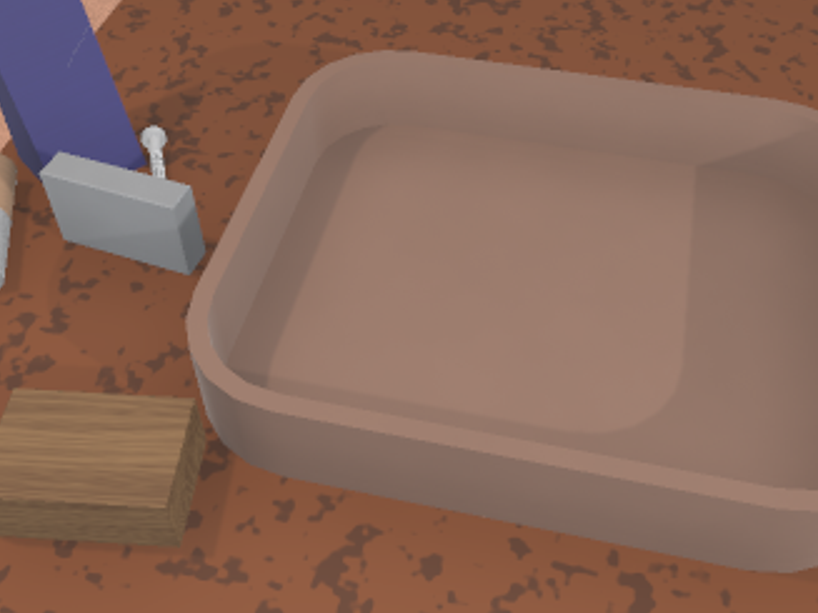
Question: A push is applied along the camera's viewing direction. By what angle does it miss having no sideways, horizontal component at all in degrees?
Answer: 41

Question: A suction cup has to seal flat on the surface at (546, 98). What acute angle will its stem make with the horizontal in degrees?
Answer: 0

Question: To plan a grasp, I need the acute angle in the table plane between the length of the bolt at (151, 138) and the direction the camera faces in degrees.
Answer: 14

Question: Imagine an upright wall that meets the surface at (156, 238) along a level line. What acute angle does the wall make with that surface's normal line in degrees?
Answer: 90

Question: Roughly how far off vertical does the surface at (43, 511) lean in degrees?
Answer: 2

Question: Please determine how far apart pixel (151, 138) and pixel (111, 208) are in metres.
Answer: 0.074

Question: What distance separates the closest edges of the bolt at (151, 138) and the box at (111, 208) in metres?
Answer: 0.028

